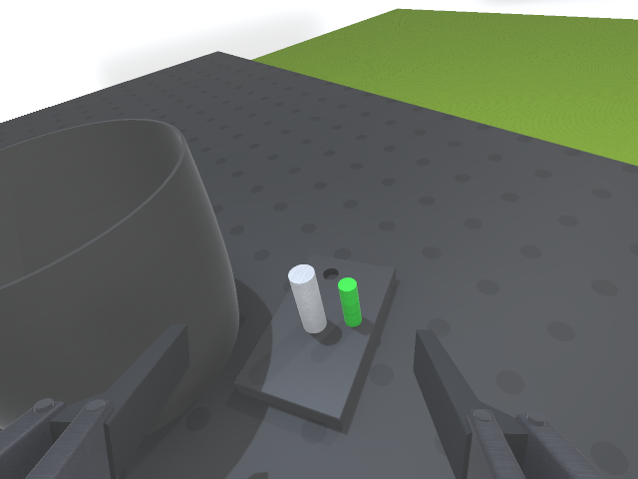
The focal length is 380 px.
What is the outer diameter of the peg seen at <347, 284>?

about 1 cm

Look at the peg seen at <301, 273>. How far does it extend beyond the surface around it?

about 5 cm

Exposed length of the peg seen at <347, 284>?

about 3 cm

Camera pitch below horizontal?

about 39 degrees

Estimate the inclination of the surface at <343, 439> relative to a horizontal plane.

about 0 degrees

